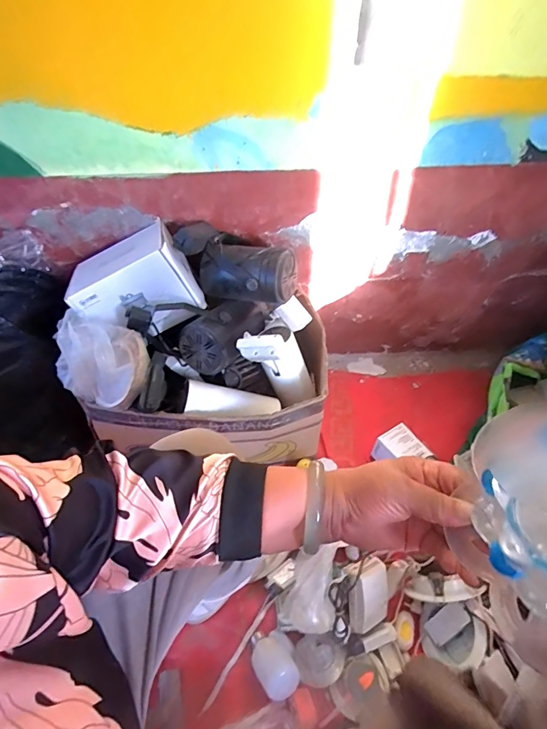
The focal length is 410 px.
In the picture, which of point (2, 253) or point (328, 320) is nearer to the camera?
point (2, 253)

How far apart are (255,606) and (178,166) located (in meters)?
0.79

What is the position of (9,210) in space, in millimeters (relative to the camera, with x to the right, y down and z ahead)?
(-486, -284, 747)

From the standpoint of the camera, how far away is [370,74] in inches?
23.50

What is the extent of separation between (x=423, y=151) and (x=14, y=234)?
2.489ft

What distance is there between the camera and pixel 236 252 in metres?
0.73

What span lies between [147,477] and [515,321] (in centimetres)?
102.0

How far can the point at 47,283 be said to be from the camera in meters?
0.82

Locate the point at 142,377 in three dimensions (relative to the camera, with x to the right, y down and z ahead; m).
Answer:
(-0.207, 0.020, 0.642)

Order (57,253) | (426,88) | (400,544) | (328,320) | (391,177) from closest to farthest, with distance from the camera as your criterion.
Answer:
(400,544), (426,88), (391,177), (57,253), (328,320)

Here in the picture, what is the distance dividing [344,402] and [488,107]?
0.66 metres

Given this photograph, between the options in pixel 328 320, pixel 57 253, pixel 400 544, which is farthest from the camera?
pixel 328 320

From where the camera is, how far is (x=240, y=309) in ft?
2.60

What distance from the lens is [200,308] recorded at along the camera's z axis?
2.430 feet

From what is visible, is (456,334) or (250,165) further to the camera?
(456,334)

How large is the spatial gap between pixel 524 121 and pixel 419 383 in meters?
0.61

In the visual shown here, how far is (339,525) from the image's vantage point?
325 millimetres

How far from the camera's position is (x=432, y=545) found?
12.61 inches

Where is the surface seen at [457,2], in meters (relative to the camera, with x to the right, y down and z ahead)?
(0.244, -0.482, 0.540)

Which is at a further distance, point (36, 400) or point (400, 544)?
point (36, 400)

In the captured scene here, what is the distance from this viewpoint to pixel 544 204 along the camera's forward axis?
0.78 metres

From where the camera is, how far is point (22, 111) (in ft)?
1.98

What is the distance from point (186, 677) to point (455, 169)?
3.231 feet
